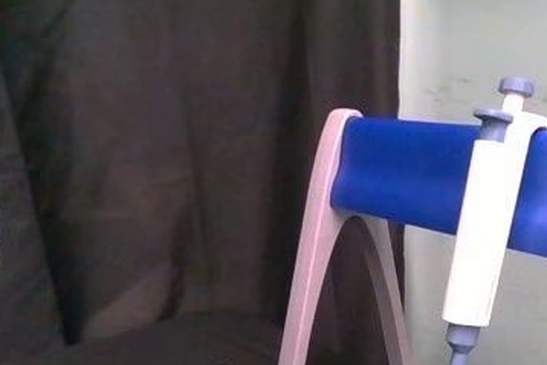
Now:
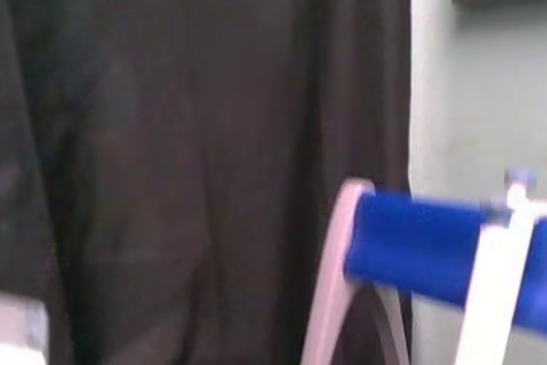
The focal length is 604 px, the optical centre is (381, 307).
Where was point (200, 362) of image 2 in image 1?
[188, 314]
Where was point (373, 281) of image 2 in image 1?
[363, 215]
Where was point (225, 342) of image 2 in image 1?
[213, 294]
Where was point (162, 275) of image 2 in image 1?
[145, 223]
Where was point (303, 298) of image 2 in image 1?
[292, 248]
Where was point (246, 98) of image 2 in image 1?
[228, 35]
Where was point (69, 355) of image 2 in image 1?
[53, 308]
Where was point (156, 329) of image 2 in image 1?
[141, 279]
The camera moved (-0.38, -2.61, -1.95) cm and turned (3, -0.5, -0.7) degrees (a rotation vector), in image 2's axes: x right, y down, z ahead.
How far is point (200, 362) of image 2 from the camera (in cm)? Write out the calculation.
In image 1: (188, 314)
Lens distortion: small
Without the rotation = (188, 314) rotated by (-3, 0.5, 0.7) degrees = (193, 343)
Parallax in y = 343 - 362 = -19 px
Pixels from centre = 343 - 307 = 36 px
Depth = (focal length * move down - pixels from centre * move ahead) / parallax = (604 * (-2.61) - 36 * (-1.95)) / (-19) = (-1576.44 - (-70.2)) / (-19) = -1506.24 / (-19) = 79.3 cm
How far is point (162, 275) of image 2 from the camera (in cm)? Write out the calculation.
In image 1: (145, 223)
Lens distortion: small
Without the rotation = (145, 223) rotated by (-3, 0.5, 0.7) degrees = (153, 252)
Parallax in y = 252 - 275 = -23 px
Pixels from centre = 252 - 307 = -55 px
Depth = (focal length * move down - pixels from centre * move ahead) / parallax = (604 * (-2.61) - (-55) * (-1.95)) / (-23) = (-1576.44 - 107.25) / (-23) = -1683.69 / (-23) = 73.2 cm
